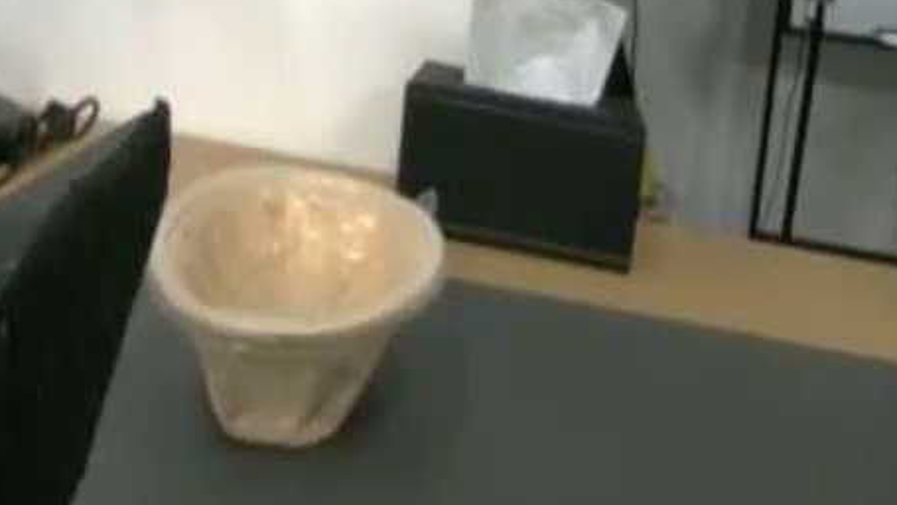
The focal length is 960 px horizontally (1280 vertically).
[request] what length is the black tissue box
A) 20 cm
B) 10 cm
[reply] A
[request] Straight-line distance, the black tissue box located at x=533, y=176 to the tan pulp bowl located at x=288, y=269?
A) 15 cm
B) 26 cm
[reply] B
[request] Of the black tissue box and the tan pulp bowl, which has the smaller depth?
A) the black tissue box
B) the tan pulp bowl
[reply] B
